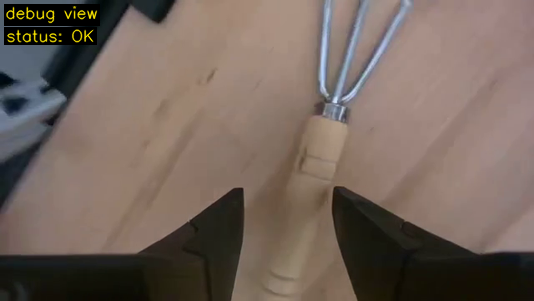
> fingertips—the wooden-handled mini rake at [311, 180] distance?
0.016m
